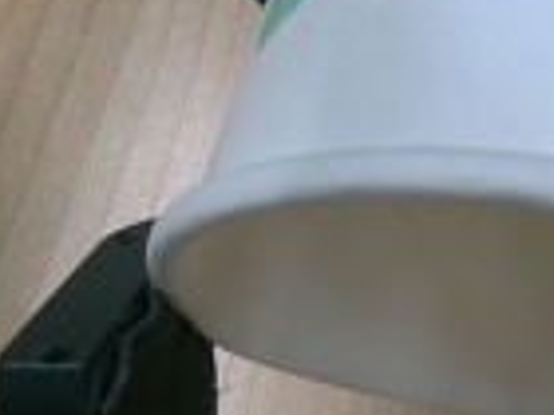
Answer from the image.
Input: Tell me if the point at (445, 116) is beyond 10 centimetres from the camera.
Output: nope
